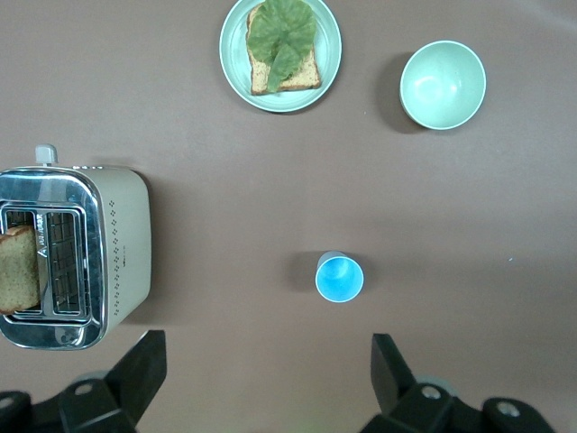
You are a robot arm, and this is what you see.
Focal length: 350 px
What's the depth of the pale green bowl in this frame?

58.5 cm or so.

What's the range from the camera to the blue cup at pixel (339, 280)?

It's about 62.7 cm away.

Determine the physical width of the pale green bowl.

13.1 cm or so.

